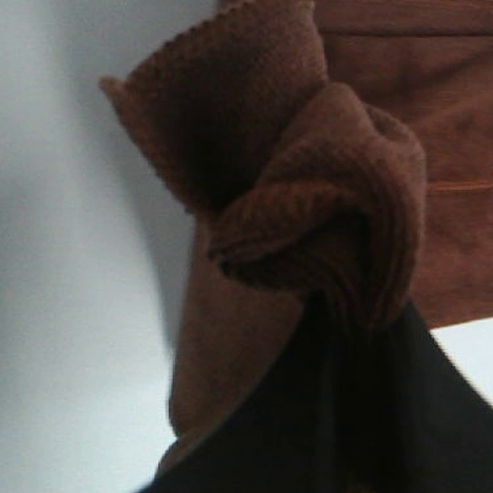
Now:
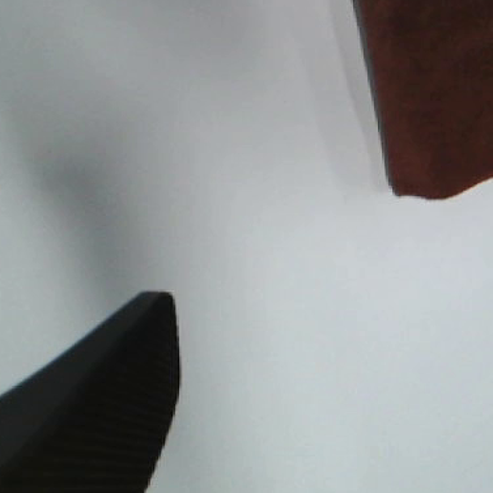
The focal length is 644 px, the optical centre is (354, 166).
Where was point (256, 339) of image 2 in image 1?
hidden
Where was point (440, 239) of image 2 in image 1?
hidden
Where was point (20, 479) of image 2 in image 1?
on the gripper
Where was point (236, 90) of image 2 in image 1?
hidden
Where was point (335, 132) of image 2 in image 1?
hidden
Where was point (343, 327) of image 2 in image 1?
hidden
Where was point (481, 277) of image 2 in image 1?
hidden
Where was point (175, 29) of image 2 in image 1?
hidden
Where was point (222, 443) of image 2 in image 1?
out of view
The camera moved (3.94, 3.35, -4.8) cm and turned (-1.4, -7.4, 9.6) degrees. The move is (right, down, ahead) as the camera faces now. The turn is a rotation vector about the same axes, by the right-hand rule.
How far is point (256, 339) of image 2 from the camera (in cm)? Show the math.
Same point in image 1: hidden, so can't triangulate
Estimated depth ≈ 30.8 cm
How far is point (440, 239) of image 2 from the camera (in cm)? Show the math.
Same point in image 1: hidden, so can't triangulate
Estimated depth ≈ 33.3 cm
